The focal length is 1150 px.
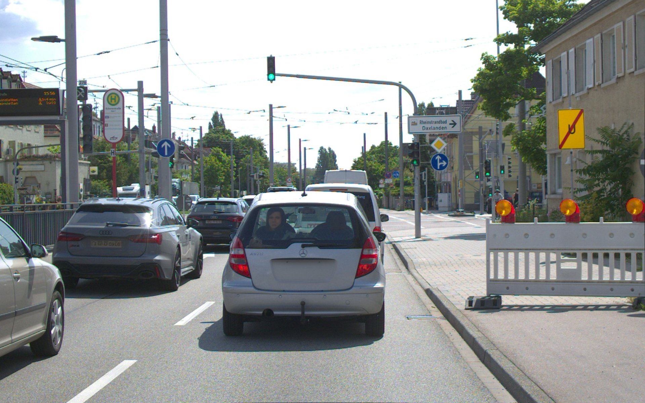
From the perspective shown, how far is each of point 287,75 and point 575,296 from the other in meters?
25.3

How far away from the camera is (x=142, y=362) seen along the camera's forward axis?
10567 mm

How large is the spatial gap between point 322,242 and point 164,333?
6.69 ft

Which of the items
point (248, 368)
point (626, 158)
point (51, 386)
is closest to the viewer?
point (51, 386)

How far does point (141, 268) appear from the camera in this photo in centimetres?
1728

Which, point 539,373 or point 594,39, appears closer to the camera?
point 539,373

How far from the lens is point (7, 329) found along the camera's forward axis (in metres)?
9.06

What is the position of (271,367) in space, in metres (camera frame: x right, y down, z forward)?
(-0.43, 1.52, 10.30)

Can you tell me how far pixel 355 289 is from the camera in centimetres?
1181

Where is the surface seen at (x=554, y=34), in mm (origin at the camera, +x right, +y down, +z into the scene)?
(8078, -5582, 39771)

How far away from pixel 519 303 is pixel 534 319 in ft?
6.31

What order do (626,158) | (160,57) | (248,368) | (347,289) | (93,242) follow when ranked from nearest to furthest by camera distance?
(248,368) < (347,289) < (93,242) < (626,158) < (160,57)

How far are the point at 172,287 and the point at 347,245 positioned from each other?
6.83 metres

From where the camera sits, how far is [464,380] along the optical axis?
381 inches

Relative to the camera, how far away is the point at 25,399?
865 centimetres

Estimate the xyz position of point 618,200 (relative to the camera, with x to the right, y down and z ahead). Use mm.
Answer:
(7128, 75, 27551)

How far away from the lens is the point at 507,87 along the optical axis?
134 feet

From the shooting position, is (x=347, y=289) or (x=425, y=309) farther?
(x=425, y=309)

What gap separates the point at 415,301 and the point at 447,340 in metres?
4.64

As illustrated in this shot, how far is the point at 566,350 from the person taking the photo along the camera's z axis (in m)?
10.6

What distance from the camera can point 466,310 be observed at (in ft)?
47.8

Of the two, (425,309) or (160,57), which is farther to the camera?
(160,57)

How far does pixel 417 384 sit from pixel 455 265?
14.7 m
